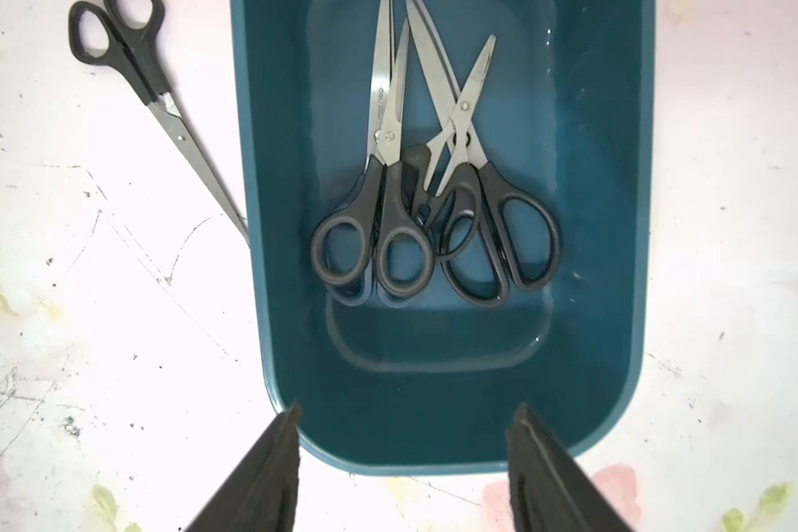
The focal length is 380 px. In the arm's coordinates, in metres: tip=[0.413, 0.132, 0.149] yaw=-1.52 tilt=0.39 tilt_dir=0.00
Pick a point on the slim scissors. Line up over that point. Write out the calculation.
Slim scissors: at (377, 213)
Spot straight below the gripper: (397, 291)
Gap right in the picture ≈ -0.012 m
Gap up in the picture ≈ 0.044 m
Picture right, in the arm's axes = (cos(yaw), sin(yaw)) = (cos(-1.52), sin(-1.52)) = (0.051, -0.999)
Picture up, in the arm's axes = (-sin(yaw), cos(yaw)) = (0.999, 0.051)
Move = gap right × picture right + gap up × picture up = -0.012 × (0.051, -0.999) + 0.044 × (0.999, 0.051) = (0.043, 0.014) m
Goal = tip + move = (0.413, 0.132) + (0.043, 0.014) = (0.456, 0.146) m
Length of the move = √(0.043² + 0.014²) = 0.045 m
Lined up already (within 0.02 m)? 0.045 ≥ 0.02, so no
